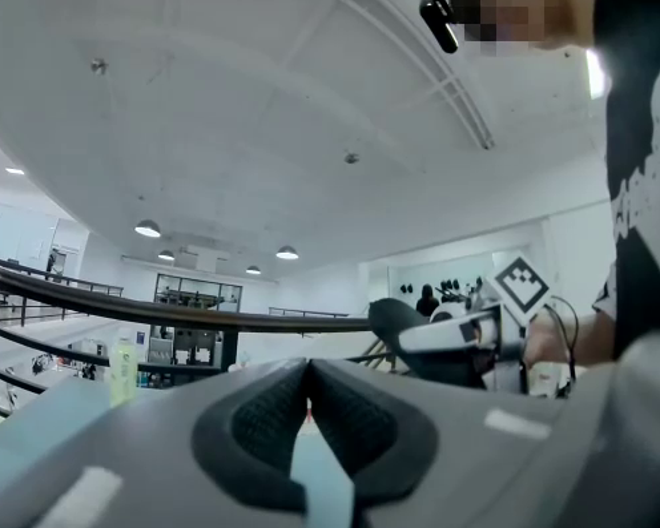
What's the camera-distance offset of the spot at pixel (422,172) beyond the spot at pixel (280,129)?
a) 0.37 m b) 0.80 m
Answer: b
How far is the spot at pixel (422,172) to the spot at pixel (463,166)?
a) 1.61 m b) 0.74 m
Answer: b
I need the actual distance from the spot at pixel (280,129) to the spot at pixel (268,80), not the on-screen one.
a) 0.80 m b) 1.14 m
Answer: a
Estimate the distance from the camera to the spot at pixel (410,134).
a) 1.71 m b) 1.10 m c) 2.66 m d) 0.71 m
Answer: c
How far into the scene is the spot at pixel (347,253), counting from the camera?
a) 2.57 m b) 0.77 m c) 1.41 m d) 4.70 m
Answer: d
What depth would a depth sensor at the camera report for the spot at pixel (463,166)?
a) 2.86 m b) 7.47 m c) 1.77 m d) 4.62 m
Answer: a
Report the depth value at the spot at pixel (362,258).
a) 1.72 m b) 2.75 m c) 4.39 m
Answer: c
